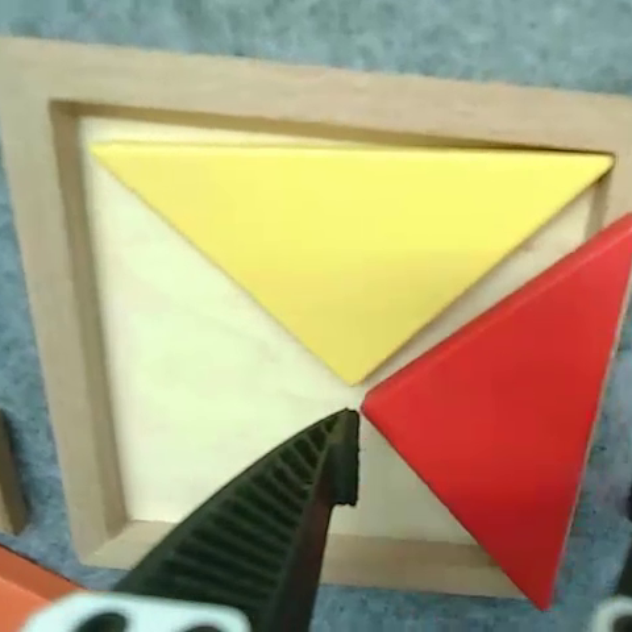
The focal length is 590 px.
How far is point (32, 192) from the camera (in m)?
0.113
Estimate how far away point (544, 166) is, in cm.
10.9
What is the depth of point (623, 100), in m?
0.105
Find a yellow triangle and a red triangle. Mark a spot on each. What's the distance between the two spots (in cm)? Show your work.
Yellow triangle: pixel (354, 244), depth ~ 11.5 cm
Red triangle: pixel (489, 415), depth ~ 12.3 cm
Offset in the image plane ~ 4.4 cm
Depth offset = 12.3 - 11.5 = 0.8 cm
Straight-line distance = sqrt(offset in the image plane**2 + depth offset**2) = sqrt(4.4**2 + 0.8**2) = 4.5 cm
